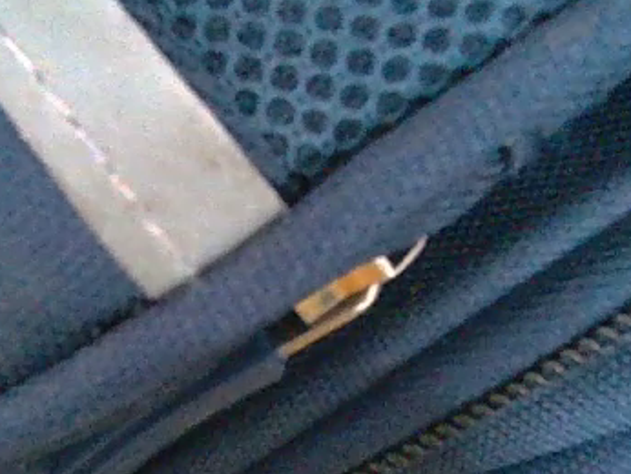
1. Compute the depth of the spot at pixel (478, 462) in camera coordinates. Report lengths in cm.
6.5cm
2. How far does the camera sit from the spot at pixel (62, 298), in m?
0.053m
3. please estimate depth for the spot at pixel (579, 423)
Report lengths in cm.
6.3cm
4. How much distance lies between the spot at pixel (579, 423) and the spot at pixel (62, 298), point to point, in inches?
1.8in
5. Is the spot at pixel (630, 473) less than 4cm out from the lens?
no
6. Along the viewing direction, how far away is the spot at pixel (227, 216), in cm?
5.4cm
